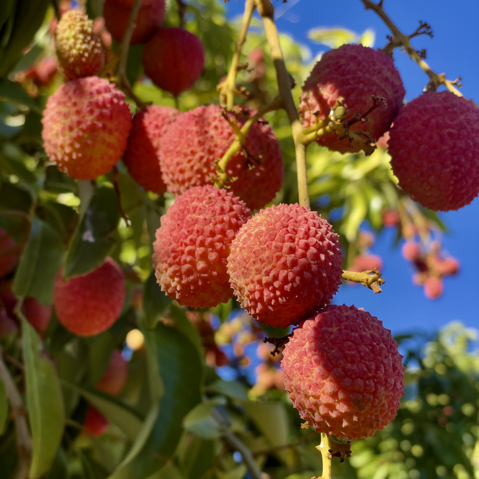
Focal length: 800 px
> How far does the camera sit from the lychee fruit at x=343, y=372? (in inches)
7.8 inches, roughly.
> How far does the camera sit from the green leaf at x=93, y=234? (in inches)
12.5 inches, roughly.
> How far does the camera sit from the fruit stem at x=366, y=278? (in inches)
8.2 inches, roughly.
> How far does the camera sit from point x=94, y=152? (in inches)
10.6 inches, roughly.
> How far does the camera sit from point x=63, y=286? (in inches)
13.7 inches, roughly.
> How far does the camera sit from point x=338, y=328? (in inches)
7.9 inches, roughly.
